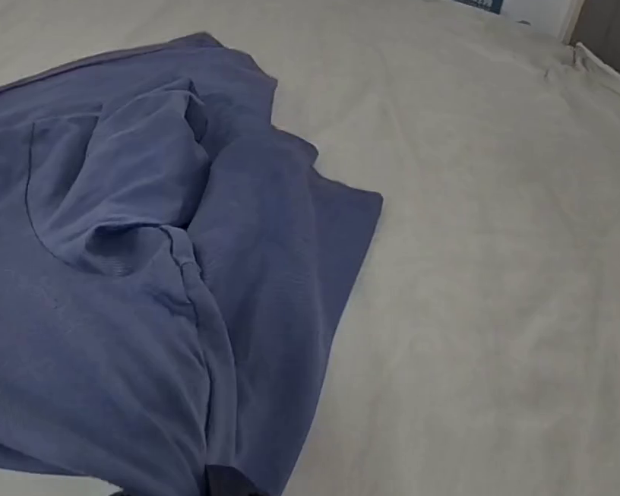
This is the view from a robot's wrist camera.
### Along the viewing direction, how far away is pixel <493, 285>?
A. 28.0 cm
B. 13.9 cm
A. 28.0 cm

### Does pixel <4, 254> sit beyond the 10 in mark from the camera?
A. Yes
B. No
B. No

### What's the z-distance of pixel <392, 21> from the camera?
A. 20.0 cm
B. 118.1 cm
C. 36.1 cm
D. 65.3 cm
D. 65.3 cm

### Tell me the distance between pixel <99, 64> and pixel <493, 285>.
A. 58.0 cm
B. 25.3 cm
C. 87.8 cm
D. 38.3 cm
D. 38.3 cm

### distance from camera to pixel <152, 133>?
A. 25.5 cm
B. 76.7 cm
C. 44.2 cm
A. 25.5 cm

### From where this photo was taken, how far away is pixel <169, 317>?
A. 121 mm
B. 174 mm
B. 174 mm

